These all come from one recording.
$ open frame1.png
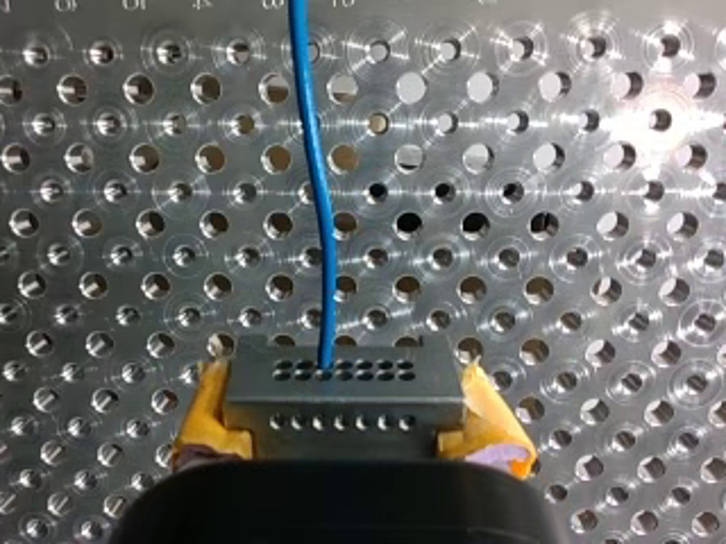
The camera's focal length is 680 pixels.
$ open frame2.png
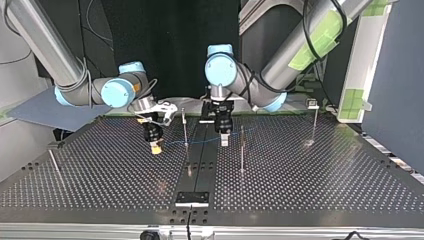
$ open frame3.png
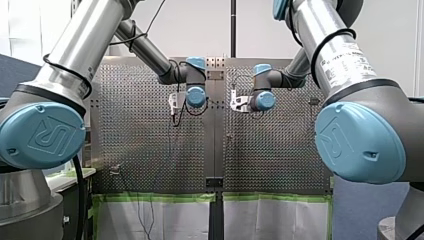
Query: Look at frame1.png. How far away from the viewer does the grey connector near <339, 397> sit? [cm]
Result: 12.3 cm
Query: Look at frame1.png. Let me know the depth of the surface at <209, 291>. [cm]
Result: 21.7 cm
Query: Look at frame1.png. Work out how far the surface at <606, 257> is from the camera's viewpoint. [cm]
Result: 21.0 cm
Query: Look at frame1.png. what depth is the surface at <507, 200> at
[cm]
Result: 20.8 cm
